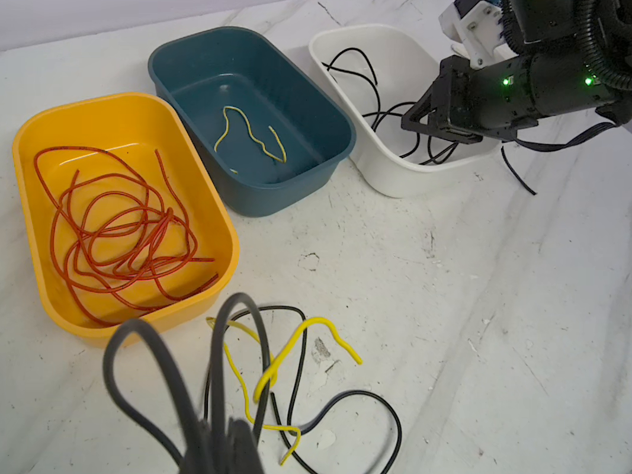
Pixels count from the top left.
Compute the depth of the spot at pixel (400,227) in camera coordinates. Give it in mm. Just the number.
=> 483
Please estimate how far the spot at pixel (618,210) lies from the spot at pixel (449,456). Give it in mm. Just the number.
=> 394
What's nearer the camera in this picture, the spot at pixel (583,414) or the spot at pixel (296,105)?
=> spot at pixel (583,414)
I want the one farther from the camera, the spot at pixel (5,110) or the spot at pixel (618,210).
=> spot at pixel (618,210)
